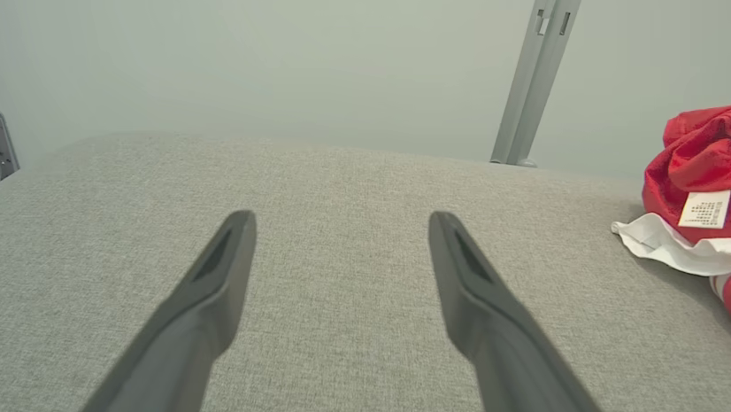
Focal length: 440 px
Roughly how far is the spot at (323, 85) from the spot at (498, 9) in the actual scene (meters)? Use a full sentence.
Going straight from the spot at (323, 85) to the spot at (498, 9) covers 0.268 meters.
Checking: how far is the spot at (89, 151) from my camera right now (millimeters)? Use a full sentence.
The spot at (89, 151) lies at roughly 373 millimeters from the camera.
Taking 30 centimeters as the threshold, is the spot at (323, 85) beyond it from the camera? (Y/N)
Y
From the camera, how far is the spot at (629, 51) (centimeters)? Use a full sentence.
Looking through the camera, the spot at (629, 51) is about 64.9 centimeters away.
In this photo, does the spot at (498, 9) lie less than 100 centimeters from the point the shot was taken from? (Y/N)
Y
